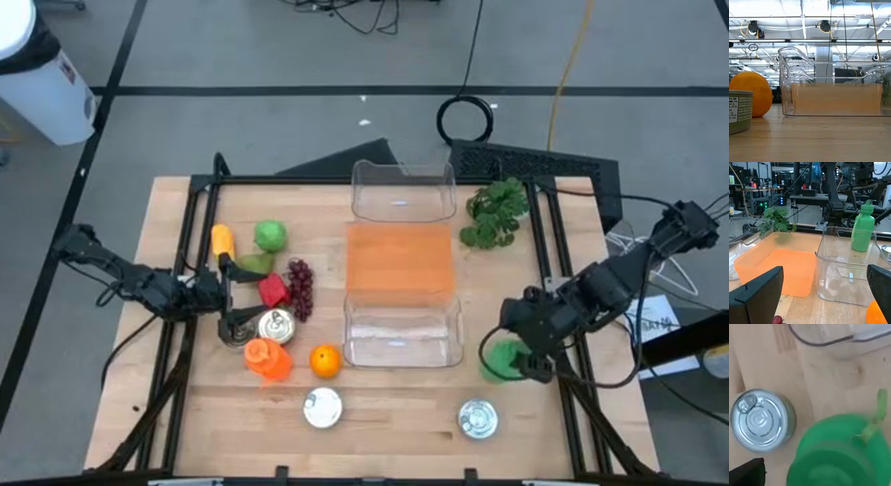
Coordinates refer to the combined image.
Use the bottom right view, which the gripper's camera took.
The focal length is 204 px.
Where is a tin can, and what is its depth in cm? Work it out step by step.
Location: (762, 421)
Opposite edges: (763, 389), (763, 452)
Size in pixels = 452 - 389 = 63 px
Real size ≈ 8.0 cm
Depth = focal length * real size / size in pixels = 204 * 8.0 / 63 = 25.9 cm
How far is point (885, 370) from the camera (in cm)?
24.6
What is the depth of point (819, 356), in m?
0.27
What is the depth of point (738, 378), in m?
0.30
